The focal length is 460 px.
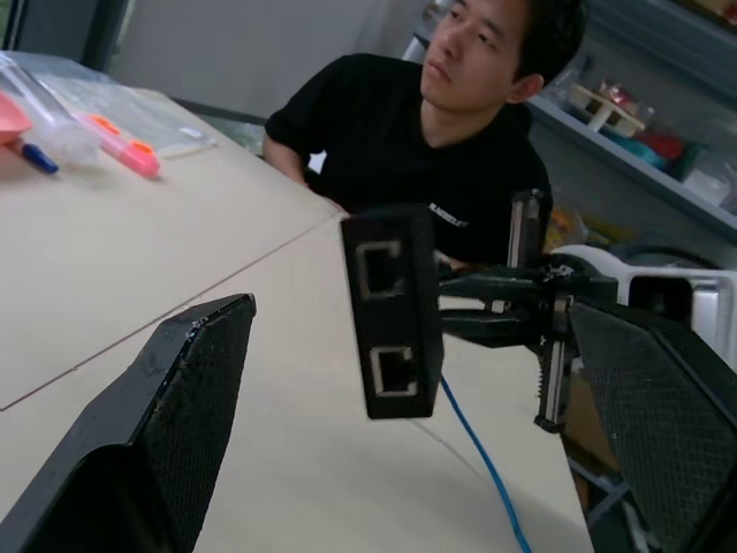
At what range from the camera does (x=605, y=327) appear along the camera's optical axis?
0.089 meters

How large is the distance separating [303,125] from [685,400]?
36.36 inches

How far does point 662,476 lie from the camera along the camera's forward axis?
0.070 m

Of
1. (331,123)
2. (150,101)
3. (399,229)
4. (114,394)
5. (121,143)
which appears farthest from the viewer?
(331,123)

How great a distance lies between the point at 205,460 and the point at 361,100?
0.888 metres

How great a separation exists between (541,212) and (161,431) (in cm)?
21.9

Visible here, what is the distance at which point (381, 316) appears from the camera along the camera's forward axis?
0.422ft

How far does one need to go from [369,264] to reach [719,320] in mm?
153

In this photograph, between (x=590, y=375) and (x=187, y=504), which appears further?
(x=590, y=375)

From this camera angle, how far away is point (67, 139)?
438 millimetres

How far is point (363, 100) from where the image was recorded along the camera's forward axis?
2.883 feet

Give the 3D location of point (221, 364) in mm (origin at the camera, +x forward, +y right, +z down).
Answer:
(81, -26, 15)

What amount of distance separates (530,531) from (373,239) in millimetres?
325

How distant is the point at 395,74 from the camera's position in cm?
87.1

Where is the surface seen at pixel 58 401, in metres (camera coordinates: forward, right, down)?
(0.242, -0.165, 0.067)

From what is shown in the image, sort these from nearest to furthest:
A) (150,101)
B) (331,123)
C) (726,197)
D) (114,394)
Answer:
1. (114,394)
2. (150,101)
3. (331,123)
4. (726,197)

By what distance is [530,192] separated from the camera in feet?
0.759

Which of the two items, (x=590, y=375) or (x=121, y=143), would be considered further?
(x=121, y=143)

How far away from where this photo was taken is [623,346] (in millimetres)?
82

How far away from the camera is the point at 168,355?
69 mm

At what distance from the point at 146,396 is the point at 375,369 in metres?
0.079

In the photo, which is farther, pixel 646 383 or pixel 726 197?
pixel 726 197

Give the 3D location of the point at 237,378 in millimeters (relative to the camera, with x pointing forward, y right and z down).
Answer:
(91, -26, 20)
